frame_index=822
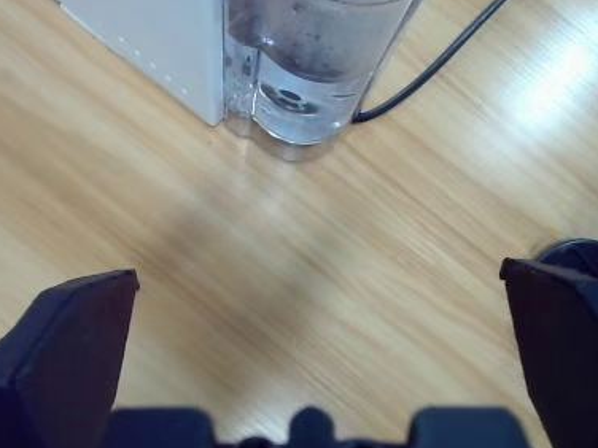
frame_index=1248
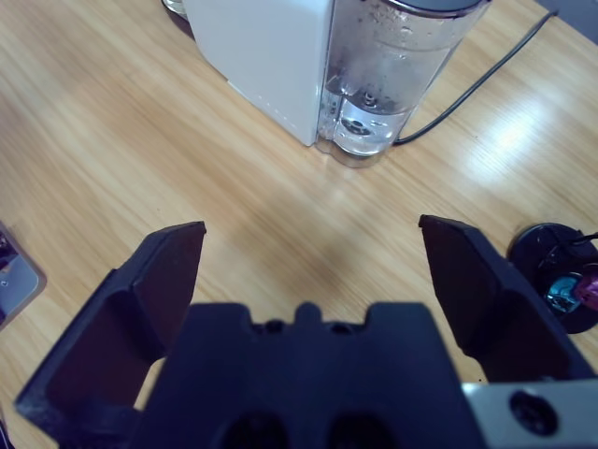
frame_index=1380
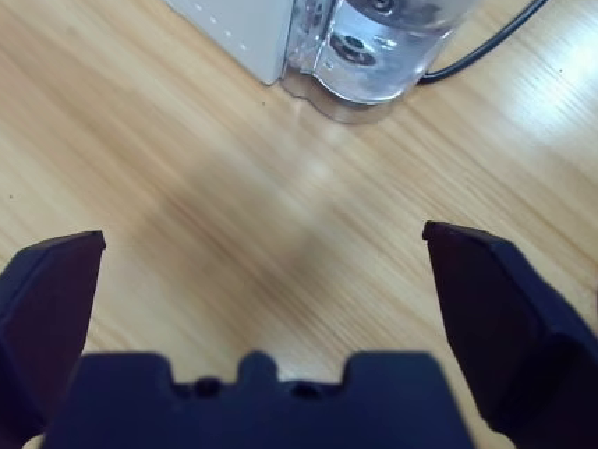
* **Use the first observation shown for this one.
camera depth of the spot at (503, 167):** 13.8 inches
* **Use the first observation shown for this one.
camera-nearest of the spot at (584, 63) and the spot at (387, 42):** the spot at (387, 42)
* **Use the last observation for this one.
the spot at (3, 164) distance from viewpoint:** 9.0 inches
